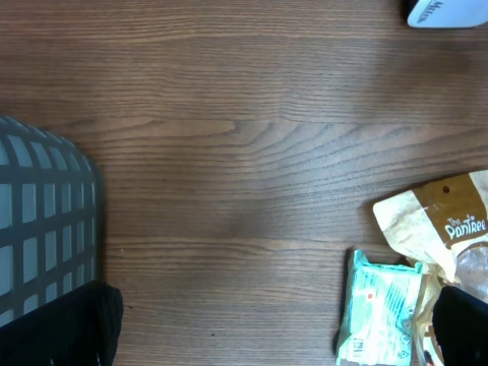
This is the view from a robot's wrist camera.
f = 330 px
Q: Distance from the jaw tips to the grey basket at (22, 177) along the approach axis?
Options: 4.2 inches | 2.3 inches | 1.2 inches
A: 4.2 inches
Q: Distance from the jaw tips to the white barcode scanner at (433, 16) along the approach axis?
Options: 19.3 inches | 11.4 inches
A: 11.4 inches
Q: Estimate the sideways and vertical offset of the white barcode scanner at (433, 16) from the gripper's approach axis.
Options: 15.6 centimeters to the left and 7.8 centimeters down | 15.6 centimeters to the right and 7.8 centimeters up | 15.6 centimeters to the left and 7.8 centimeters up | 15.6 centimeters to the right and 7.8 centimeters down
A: 15.6 centimeters to the right and 7.8 centimeters up
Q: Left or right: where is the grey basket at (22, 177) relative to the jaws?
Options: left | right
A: left
